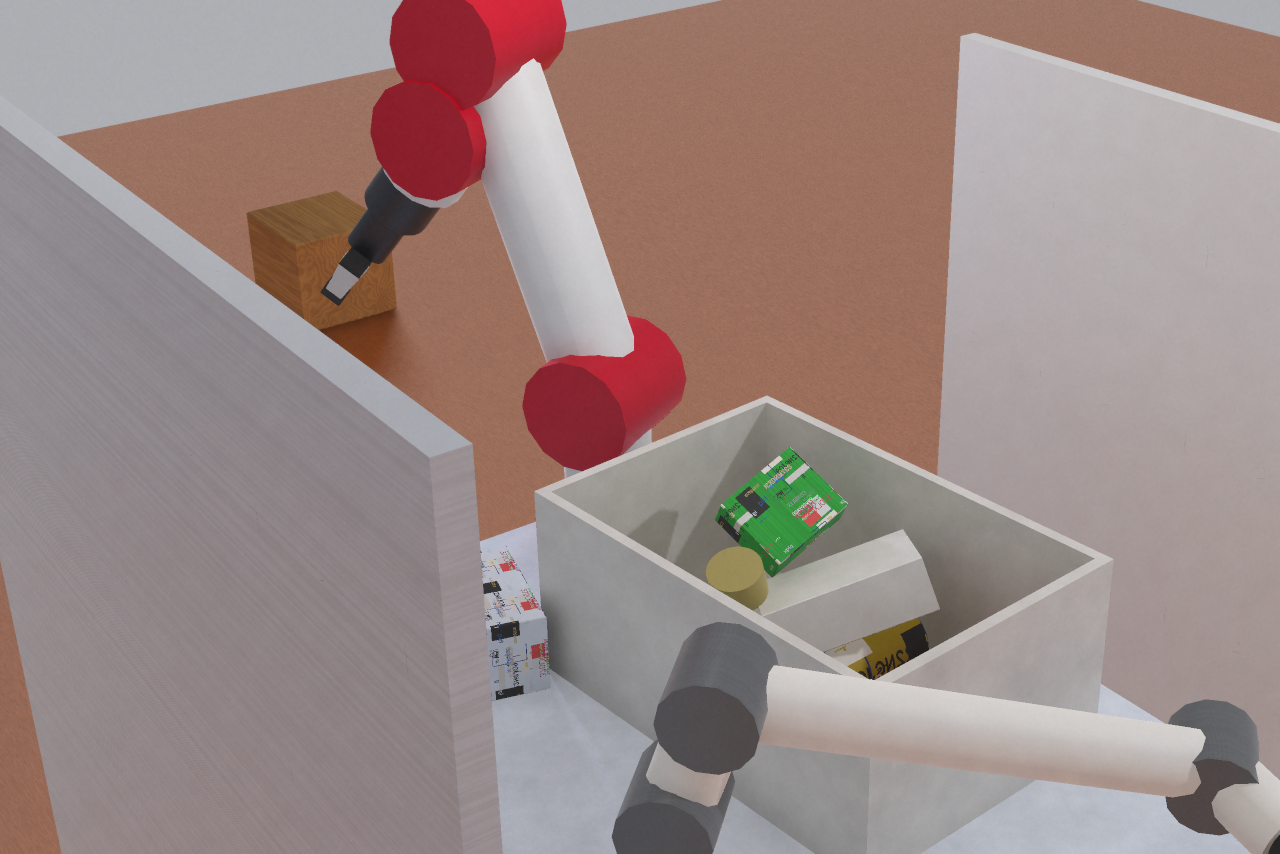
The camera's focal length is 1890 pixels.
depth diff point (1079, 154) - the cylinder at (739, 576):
0.36 m
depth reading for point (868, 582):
1.47 m
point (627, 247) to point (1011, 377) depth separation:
2.83 m
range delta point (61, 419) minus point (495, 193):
-0.40 m
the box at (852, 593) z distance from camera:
1.47 m
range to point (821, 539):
1.67 m
